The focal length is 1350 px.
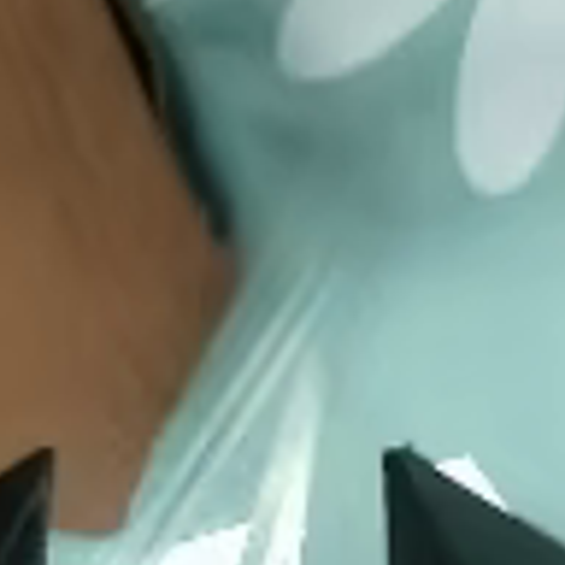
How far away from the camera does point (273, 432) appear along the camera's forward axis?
0.236 metres

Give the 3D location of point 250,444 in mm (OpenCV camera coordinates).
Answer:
(-6, 29, 240)

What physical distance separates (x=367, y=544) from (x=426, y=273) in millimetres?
62

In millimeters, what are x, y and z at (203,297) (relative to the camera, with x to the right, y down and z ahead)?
(-13, 2, 216)

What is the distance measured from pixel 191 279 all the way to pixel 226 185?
1.7 centimetres

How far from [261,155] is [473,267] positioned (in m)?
0.036

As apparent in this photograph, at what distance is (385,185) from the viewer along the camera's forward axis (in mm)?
199

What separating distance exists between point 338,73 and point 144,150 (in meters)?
0.033

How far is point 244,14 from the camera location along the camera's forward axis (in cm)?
19.1

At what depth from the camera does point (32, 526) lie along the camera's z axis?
6.91 inches

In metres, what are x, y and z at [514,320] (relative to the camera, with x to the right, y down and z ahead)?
(0.035, 0.006, 0.205)

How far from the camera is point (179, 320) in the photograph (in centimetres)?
22.0

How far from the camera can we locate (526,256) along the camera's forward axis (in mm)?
198

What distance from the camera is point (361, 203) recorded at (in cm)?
20.3

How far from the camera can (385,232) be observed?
20.4 centimetres

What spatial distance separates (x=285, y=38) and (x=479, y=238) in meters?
0.041

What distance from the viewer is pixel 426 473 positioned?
187mm
